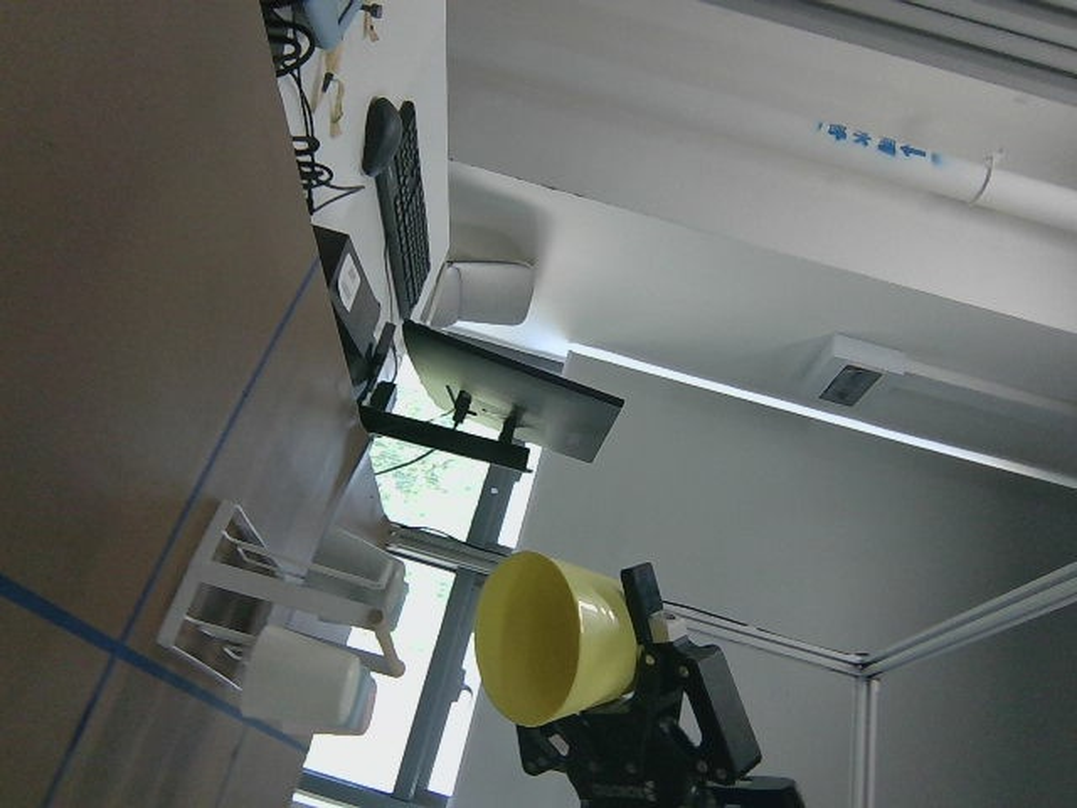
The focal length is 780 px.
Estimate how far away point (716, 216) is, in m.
2.352
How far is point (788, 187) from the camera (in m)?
2.400
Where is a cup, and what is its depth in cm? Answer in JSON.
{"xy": [556, 638], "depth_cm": 45.0}
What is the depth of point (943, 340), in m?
2.463
